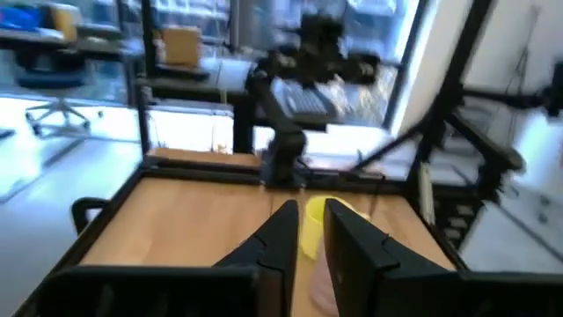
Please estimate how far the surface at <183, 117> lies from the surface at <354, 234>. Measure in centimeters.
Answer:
roughly 276.6 cm
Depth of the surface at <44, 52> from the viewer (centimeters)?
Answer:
roughly 167.8 cm
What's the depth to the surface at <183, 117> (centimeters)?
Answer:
roughly 263.4 cm
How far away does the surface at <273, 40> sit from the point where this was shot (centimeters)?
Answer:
roughly 101.4 cm
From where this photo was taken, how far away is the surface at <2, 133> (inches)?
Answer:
roughly 94.9 in
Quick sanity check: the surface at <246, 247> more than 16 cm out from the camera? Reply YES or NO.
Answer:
NO
